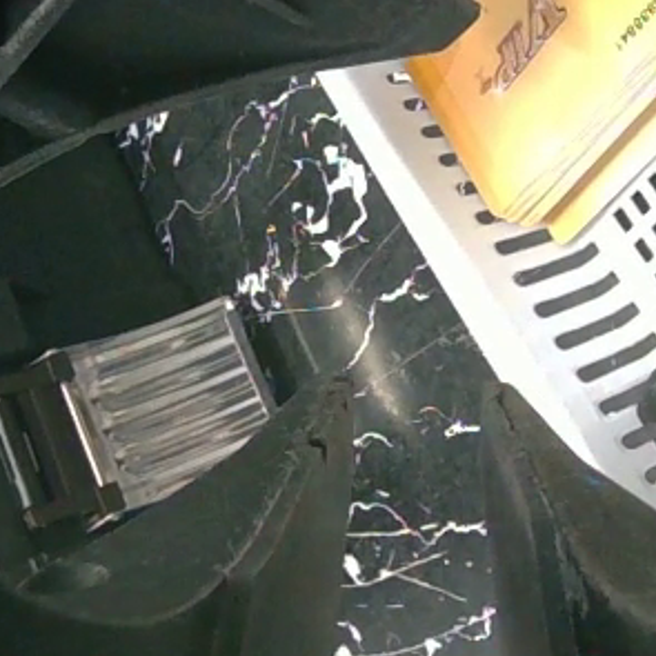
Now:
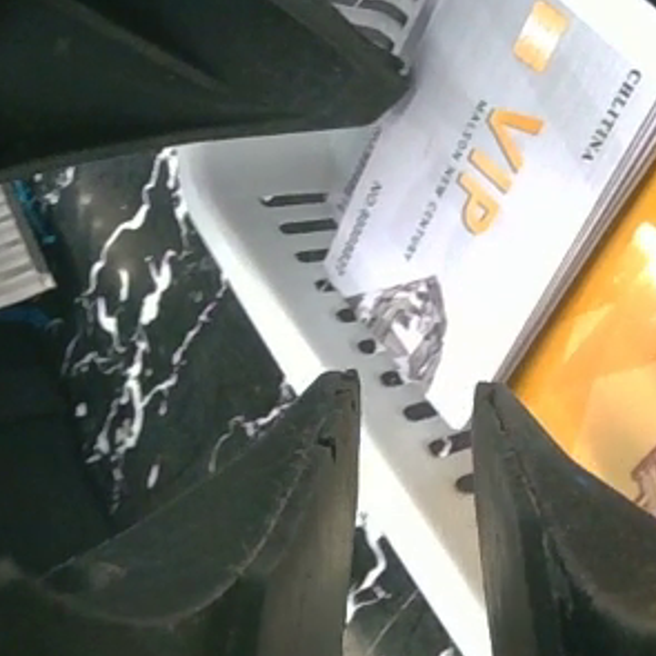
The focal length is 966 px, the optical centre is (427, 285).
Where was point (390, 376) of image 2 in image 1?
hidden
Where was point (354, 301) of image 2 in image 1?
out of view
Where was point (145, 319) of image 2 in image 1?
out of view
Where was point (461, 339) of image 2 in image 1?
out of view
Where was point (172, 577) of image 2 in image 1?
on the gripper
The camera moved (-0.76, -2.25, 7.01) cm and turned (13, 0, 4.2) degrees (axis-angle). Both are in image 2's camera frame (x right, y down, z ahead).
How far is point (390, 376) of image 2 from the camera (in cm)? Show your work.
In image 1: hidden, so can't triangulate
Estimated depth ≈ 20.7 cm
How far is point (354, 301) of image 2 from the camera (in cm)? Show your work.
In image 1: out of view, so can't triangulate
Estimated depth ≈ 21.7 cm
